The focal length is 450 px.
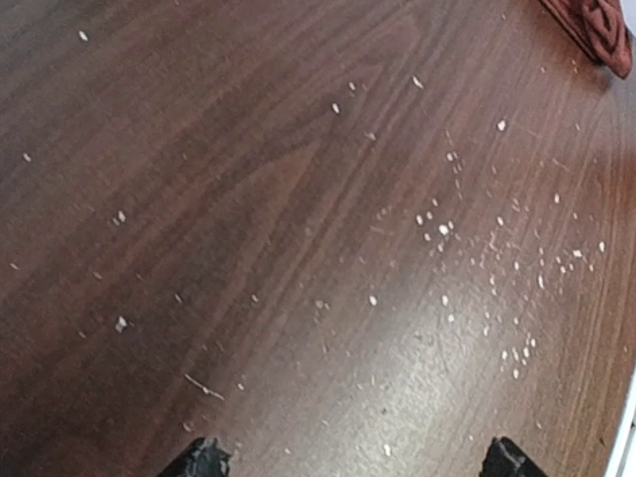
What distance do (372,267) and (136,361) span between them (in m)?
0.119

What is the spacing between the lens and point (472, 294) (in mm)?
236

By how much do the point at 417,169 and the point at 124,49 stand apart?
17.8 centimetres

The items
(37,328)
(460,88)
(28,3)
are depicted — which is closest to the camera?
(37,328)

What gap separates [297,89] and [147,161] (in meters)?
0.093

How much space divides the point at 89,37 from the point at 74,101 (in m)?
0.045

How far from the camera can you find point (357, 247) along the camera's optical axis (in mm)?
224

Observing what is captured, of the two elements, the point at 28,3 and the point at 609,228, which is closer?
the point at 28,3

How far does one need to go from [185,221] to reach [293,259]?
53 millimetres

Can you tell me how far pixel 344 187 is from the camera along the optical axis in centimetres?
23.3

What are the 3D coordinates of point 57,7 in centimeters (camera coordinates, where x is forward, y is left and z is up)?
(21.4, 15.5, 13.4)

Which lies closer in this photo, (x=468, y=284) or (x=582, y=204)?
(x=468, y=284)

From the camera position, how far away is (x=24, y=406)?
0.153m

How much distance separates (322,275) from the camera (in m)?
0.213

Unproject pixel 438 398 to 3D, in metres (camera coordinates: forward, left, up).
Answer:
(0.210, -0.059, -0.080)

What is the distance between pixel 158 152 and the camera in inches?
8.16

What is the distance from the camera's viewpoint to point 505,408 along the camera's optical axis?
219mm

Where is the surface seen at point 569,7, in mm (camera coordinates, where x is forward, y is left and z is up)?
(385, -262, 245)

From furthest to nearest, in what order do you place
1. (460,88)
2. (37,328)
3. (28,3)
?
(460,88) → (28,3) → (37,328)

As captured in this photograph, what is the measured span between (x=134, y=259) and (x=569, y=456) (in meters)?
0.262

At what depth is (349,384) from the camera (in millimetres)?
200

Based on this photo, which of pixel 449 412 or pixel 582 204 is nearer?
pixel 449 412

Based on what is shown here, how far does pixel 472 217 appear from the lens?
0.254 meters
